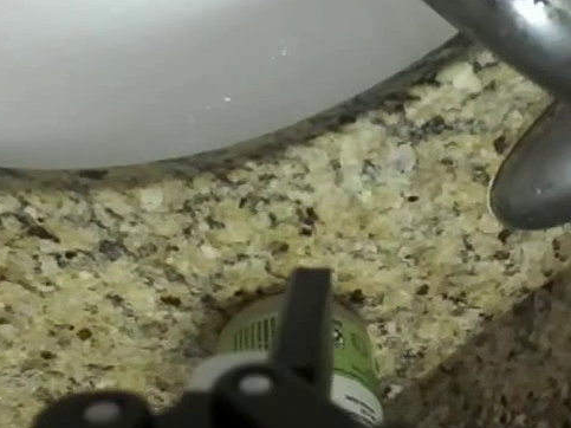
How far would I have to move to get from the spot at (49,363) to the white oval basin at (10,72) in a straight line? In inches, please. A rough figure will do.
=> 5 in.
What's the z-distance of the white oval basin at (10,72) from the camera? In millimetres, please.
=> 364 mm.
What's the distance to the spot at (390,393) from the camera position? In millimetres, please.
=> 411 mm.
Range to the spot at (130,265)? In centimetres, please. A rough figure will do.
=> 35 cm.
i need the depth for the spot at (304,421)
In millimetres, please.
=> 108 mm.
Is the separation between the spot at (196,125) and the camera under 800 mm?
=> Yes.
